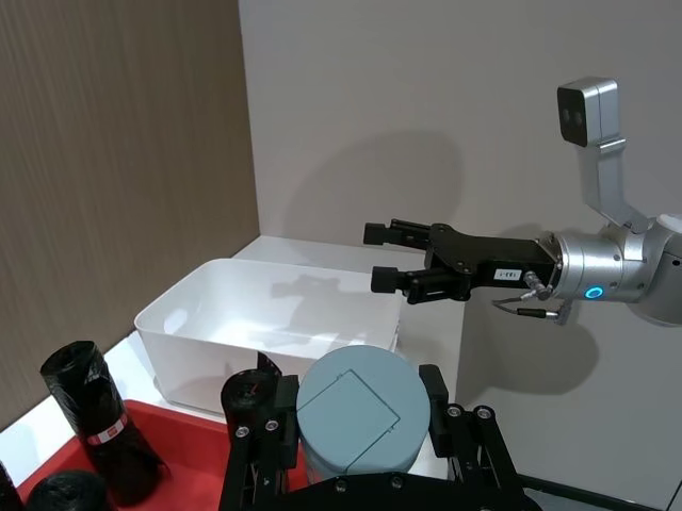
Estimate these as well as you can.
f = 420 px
**Question:** Give me the depth of the spot at (596, 328).
**Answer:** 900 mm

**Question:** How far is the spot at (614, 339) from the spot at (9, 270)?
**Answer:** 1066 mm

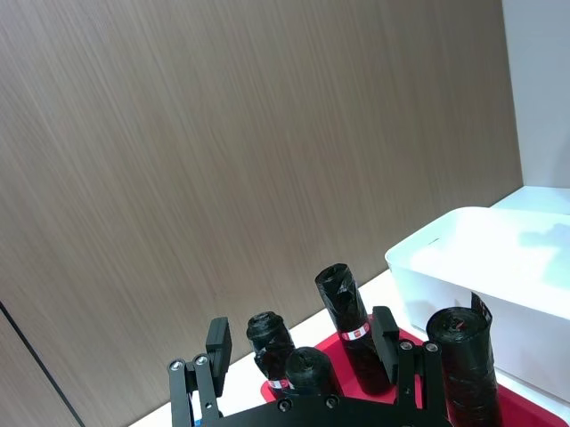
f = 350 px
**Question:** Give me the depth of the spot at (433, 54).
**Answer:** 673 mm

**Question:** How far is the spot at (424, 202) from the spot at (433, 54)?
**Answer:** 288 mm

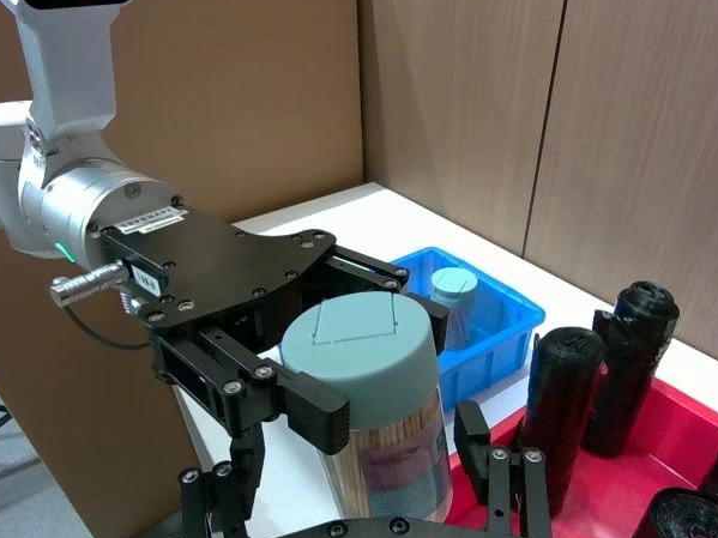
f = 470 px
**Question:** Give me the depth of the spot at (669, 103).
**Answer:** 474 mm

**Question:** How far is the spot at (397, 207) from the spot at (393, 440)?
**Answer:** 736 mm

